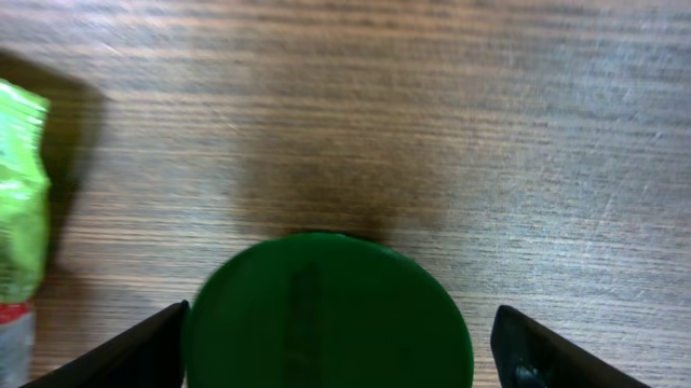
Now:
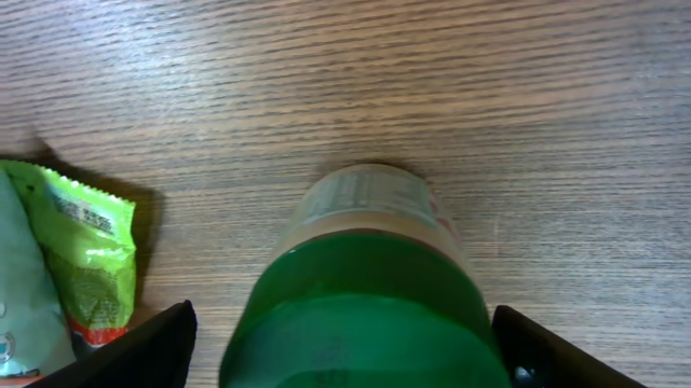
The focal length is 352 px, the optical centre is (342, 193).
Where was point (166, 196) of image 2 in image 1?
[109, 98]
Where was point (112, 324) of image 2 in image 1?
[5, 298]
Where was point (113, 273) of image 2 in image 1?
[5, 220]
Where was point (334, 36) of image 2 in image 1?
out of view
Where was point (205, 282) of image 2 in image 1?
[165, 244]
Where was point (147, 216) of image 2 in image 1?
[70, 128]
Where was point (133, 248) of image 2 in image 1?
[43, 182]
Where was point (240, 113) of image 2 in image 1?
out of view
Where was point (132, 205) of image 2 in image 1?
[38, 103]
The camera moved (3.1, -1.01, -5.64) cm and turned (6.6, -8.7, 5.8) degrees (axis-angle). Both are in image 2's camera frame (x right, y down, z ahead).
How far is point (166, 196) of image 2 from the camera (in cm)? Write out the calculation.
Match in image 1: (109, 98)
Lens distortion: small
Corrected for the turn = (109, 98) rotated by (-6.6, 8.7, -5.8) degrees = (177, 165)
Shift in y = 165 − 196 = -31 px
Pixels from centre = 165 − 193 = -28 px
Depth = (focal length × move down − pixels from centre × move ahead) / shift = (352 × (-1.01) − (-28) × (-5.64)) / (-31) = (-355.52 − 157.92) / (-31) = -513.44 / (-31) = 16.6 cm
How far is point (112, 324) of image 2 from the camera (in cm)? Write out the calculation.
Match in image 1: (5, 298)
Lens distortion: small
Corrected for the turn = (5, 298) rotated by (-6.6, 8.7, -5.8) degrees = (96, 357)
Shift in y = 357 − 324 = 33 px
Pixels from centre = 357 − 193 = 164 px
Depth = (focal length × move down − pixels from centre × move ahead) / shift = (352 × (-1.01) − 164 × (-5.64)) / 33 = (-355.52 − (-924.96)) / 33 = 569.44 / 33 = 17.3 cm
